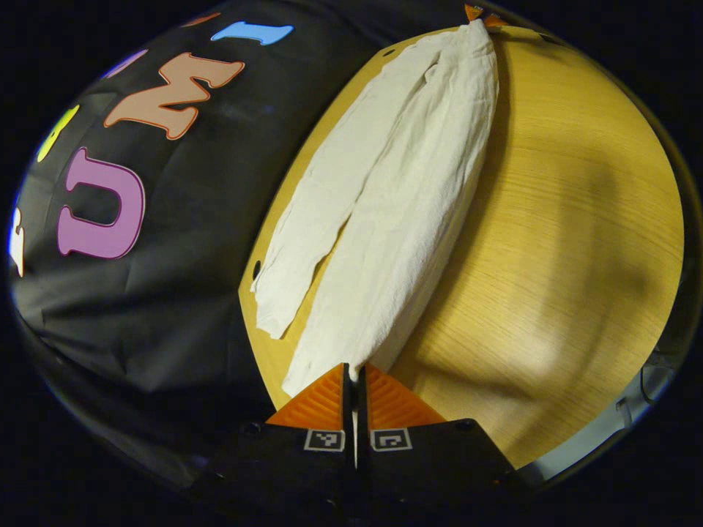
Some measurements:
**Question:** Does the spot at 254,325 sit beyond the 20 centimetres mark from the camera?
**Answer:** yes

**Question:** the spot at 481,198 vs the spot at 501,402, which is further away
**Answer:** the spot at 481,198

**Question:** Guess how far the spot at 385,440 is from the lens. Use cm. Don't use digits.
**Answer:** six centimetres

**Question:** Camera-to-spot at 455,326 range, in cm? Don't use digits.
**Answer:** fourteen centimetres

**Question:** Distance between the spot at 385,440 and the spot at 254,325 please
Use cm. Don't use digits.
**Answer:** forty-seven centimetres

**Question:** does the spot at 238,150 exceed 30 centimetres in distance from the camera
**Answer:** yes

